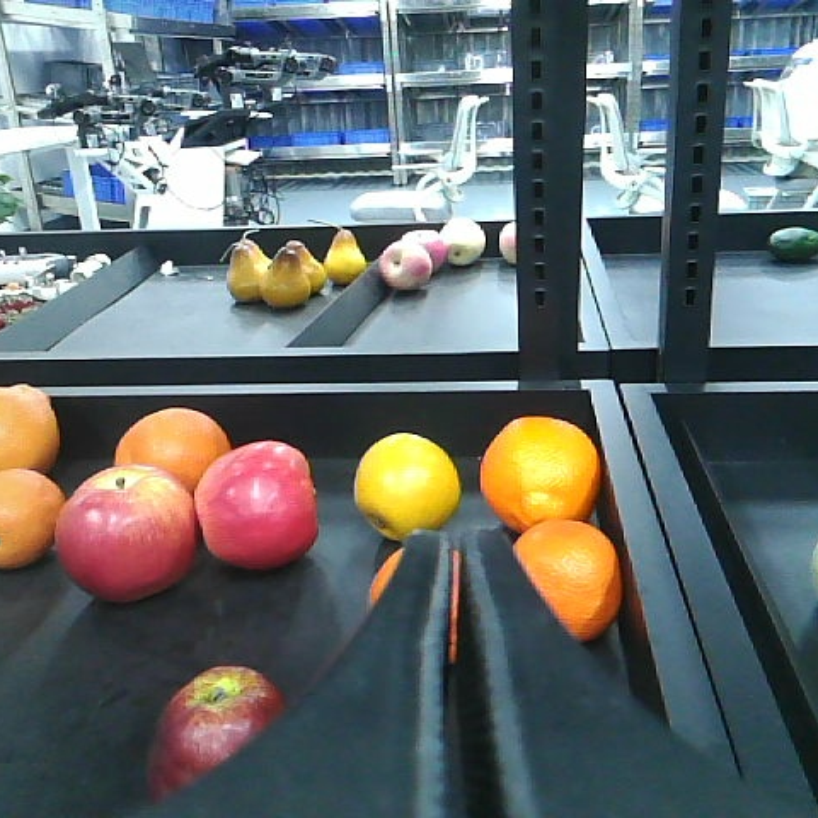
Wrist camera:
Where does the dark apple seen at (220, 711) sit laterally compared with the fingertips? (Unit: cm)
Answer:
10.6 centimeters left
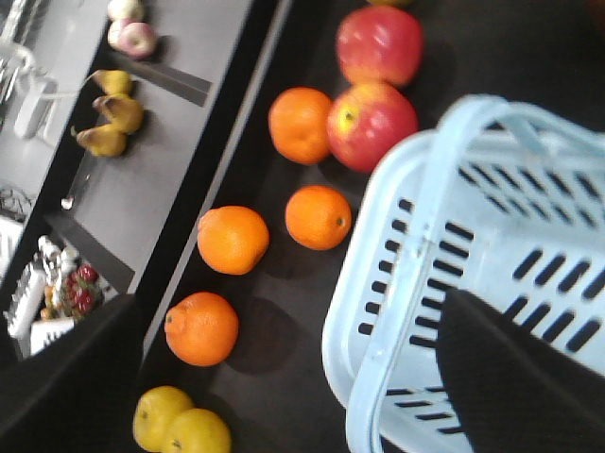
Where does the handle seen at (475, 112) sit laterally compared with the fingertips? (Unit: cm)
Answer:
8.2 centimeters right
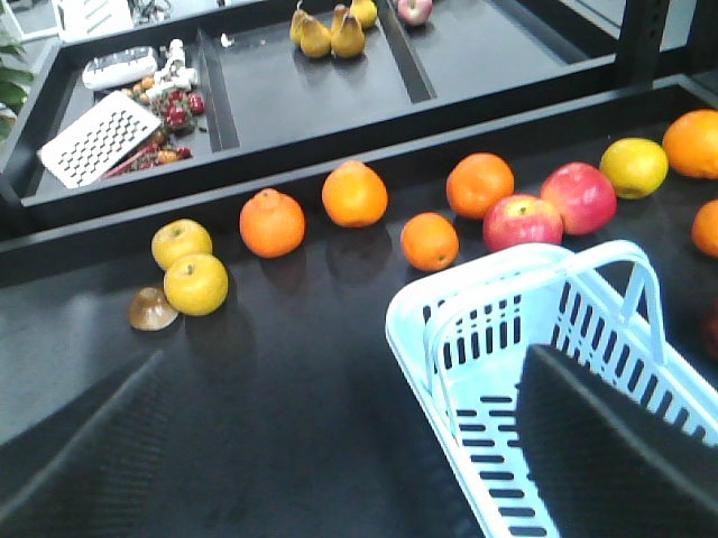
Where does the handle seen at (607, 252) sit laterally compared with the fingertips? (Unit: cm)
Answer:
18.5 centimeters right
